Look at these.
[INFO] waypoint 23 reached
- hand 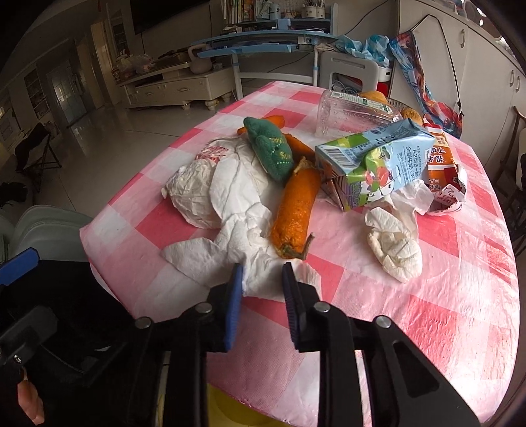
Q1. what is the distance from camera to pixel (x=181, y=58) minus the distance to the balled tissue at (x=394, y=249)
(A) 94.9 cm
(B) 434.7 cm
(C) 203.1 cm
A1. (A) 94.9 cm

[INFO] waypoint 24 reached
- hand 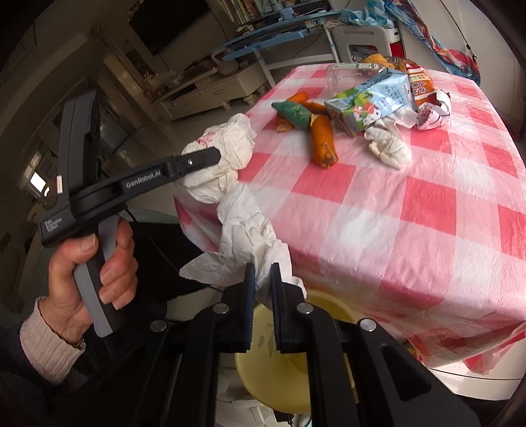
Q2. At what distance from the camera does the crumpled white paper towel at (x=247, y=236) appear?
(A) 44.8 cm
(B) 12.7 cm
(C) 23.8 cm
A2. (B) 12.7 cm

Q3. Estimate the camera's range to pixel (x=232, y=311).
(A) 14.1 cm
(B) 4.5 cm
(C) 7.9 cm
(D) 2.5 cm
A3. (C) 7.9 cm

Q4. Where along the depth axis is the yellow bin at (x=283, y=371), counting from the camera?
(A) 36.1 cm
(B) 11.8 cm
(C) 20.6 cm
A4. (A) 36.1 cm

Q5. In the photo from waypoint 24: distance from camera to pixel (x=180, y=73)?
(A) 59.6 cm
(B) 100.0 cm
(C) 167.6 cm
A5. (C) 167.6 cm

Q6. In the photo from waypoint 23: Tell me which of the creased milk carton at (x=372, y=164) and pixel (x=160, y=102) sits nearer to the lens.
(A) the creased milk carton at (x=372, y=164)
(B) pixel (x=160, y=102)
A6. (A) the creased milk carton at (x=372, y=164)

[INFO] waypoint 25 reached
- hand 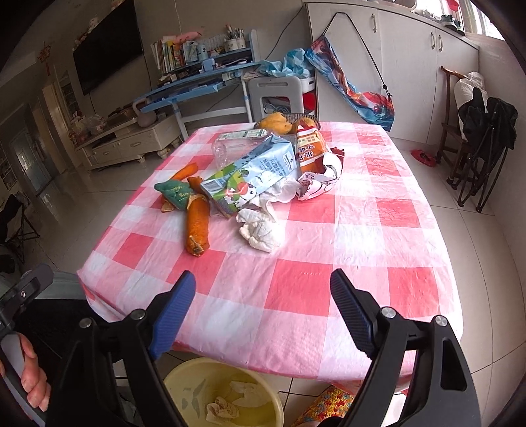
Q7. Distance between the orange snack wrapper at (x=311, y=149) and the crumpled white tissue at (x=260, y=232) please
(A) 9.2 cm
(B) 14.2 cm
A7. (B) 14.2 cm

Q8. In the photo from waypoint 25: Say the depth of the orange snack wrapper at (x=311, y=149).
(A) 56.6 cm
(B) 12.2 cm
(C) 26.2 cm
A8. (C) 26.2 cm

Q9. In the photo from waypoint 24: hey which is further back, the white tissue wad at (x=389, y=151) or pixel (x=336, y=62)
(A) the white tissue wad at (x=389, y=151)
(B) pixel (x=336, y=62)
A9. (B) pixel (x=336, y=62)

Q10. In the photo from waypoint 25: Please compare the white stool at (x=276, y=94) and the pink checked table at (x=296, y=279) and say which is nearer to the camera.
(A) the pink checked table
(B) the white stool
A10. (A) the pink checked table

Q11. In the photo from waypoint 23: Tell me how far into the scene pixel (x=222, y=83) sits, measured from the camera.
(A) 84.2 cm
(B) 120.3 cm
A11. (B) 120.3 cm

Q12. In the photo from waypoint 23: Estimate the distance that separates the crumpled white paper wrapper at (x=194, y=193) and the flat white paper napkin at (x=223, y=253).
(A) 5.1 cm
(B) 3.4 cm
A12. (A) 5.1 cm

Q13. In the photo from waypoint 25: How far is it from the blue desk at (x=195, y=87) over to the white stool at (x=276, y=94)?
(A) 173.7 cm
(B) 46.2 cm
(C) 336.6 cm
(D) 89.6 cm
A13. (B) 46.2 cm

